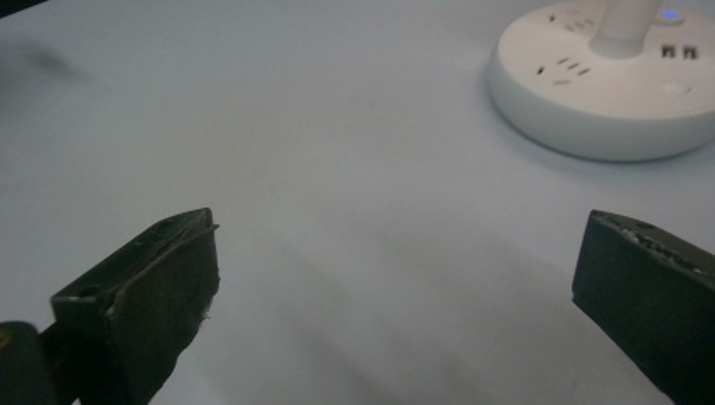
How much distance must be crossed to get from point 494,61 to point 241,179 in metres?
0.155

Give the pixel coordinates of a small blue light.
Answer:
[671,14]

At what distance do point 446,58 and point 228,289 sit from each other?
0.204 m

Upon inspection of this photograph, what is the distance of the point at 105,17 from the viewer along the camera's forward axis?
1.249 feet

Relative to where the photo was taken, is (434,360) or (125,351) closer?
(125,351)

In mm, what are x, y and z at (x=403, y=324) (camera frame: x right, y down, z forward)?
(18, 47, 142)

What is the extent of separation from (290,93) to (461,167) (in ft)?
0.426

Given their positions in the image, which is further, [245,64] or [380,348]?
[245,64]

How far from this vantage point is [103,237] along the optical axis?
191mm

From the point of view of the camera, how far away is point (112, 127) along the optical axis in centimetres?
25.4

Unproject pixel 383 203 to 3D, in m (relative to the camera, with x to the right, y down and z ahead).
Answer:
(0.013, 0.001, 0.181)

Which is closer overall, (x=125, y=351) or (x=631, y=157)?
(x=125, y=351)

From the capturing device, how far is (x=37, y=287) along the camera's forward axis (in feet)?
0.577

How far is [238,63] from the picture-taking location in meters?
0.286

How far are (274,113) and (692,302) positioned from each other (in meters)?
0.222

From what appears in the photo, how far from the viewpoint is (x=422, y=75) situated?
0.804 ft

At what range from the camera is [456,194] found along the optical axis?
0.178 m

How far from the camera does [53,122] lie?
267 mm
